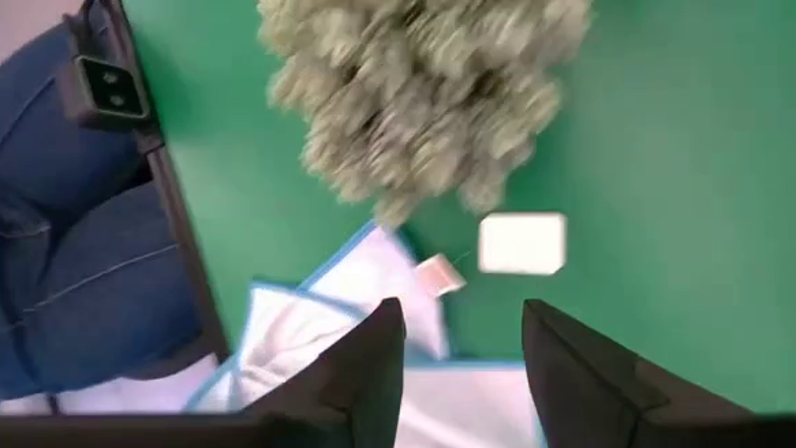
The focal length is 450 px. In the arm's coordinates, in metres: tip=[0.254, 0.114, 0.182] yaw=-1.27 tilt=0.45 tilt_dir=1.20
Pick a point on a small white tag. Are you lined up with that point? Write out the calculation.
Small white tag: at (522, 243)
Going straight down, the gripper lands at: (546, 249)
Error right in the picture ≈ -0.016 m
Error up in the picture ≈ 0.003 m
Picture right, in the arm's axes = (cos(yaw), sin(yaw)) = (cos(-1.27), sin(-1.27)) = (0.296, -0.955)
Picture up, in the arm's axes = (-sin(yaw), cos(yaw)) = (0.955, 0.296)
Move = error right * picture right + error up * picture up = -0.016 * (0.296, -0.955) + 0.003 * (0.955, 0.296) = (-0.002, 0.016) m
Goal = tip + move = (0.254, 0.114) + (-0.002, 0.016) = (0.252, 0.130) m
Length of the move = sqrt((-0.002)^2 + 0.016^2) = 0.016 m
Lined up (within 0.02 m)? 0.016 < 0.02, so yes
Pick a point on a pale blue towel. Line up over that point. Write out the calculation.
Pale blue towel: at (294, 327)
Going straight down, the gripper lands at: (546, 249)
Error right in the picture ≈ -0.186 m
Error up in the picture ≈ -0.066 m
Picture right, in the arm's axes = (cos(yaw), sin(yaw)) = (cos(-1.27), sin(-1.27)) = (0.296, -0.955)
Picture up, in the arm's axes = (-sin(yaw), cos(yaw)) = (0.955, 0.296)
Move = error right * picture right + error up * picture up = -0.186 * (0.296, -0.955) + (-0.066) * (0.955, 0.296) = (-0.118, 0.158) m
Goal = tip + move = (0.254, 0.114) + (-0.118, 0.158) = (0.136, 0.272) m
Length of the move = sqrt((-0.118)^2 + 0.158^2) = 0.197 m
Lined up to begin with (within 0.02 m)? 0.197 >= 0.02, so no
